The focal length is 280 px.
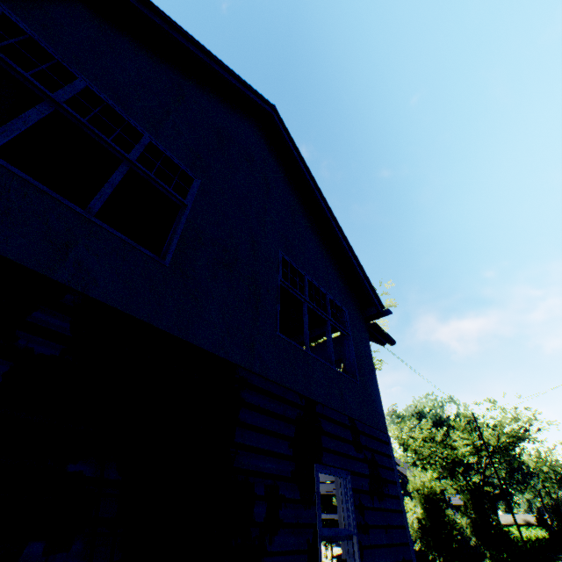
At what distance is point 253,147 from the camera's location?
24.2 ft

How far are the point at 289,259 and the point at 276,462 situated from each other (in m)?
3.87

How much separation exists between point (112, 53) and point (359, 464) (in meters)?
8.06

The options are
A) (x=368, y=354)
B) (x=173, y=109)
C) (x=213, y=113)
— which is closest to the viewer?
(x=173, y=109)

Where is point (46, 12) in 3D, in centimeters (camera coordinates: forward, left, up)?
(372, 311, 355)

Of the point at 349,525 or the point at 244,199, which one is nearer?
the point at 349,525

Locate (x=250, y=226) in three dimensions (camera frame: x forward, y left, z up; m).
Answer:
(5.57, 0.60, 1.09)

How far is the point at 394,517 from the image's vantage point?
525 cm

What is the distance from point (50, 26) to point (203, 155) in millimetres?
2439

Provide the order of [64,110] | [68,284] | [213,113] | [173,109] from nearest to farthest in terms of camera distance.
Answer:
[68,284] → [64,110] → [173,109] → [213,113]

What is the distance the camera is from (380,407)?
22.3 ft

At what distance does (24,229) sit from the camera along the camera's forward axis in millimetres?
2479

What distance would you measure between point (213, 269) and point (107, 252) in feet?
4.84

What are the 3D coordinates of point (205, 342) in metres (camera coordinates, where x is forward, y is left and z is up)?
(3.51, 0.95, -0.76)

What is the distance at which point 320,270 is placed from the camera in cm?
746

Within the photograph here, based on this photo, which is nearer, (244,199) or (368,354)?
(244,199)

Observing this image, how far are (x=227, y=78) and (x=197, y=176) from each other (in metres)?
3.34

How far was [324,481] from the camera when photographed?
7.84 metres

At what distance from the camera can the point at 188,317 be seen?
11.4 feet

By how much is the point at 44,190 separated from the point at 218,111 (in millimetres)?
5006

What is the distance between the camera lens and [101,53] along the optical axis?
4246mm

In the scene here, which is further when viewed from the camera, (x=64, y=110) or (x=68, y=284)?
(x=64, y=110)

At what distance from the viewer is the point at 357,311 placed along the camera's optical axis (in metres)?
8.41
